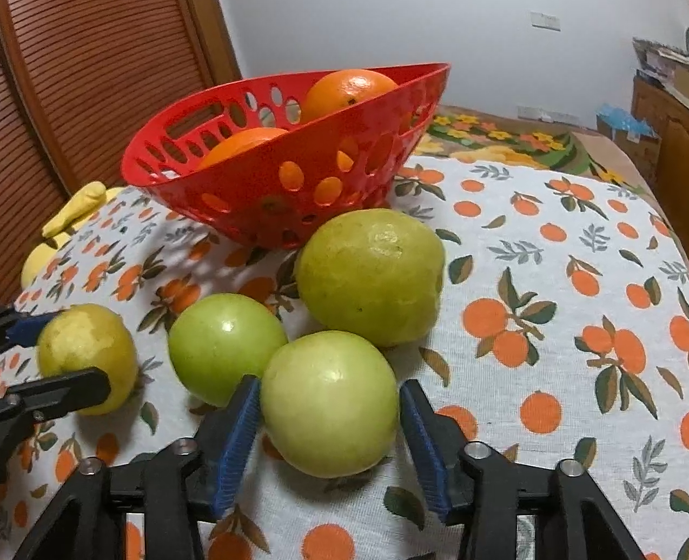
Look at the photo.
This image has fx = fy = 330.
Find the distance between the surface at (154, 91) and the camera. Report lengths in inches.
=> The camera is 33.5 inches from the surface at (154, 91).
How far does the camera sit from the surface at (401, 43), in inches?
=> Depth: 61.8 inches.
is the camera less than 10 inches away from the surface at (58, 161)
Answer yes or no.
=> no
